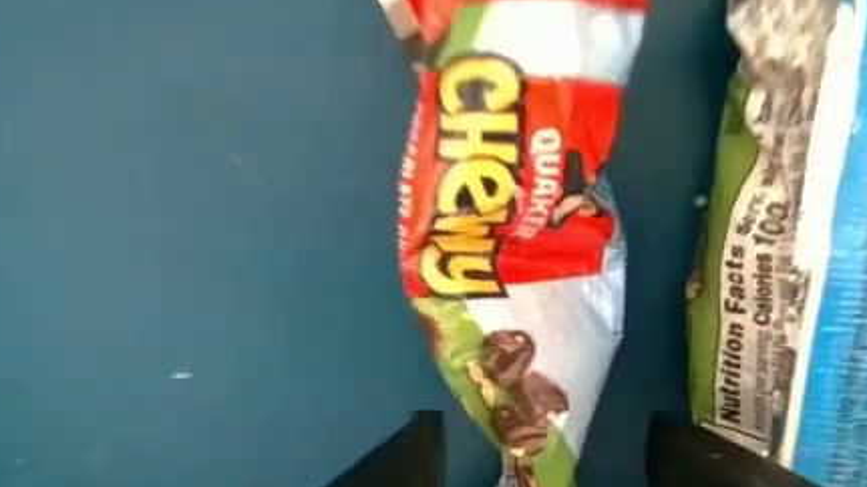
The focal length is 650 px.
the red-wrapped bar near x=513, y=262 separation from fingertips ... 3.6 centimetres
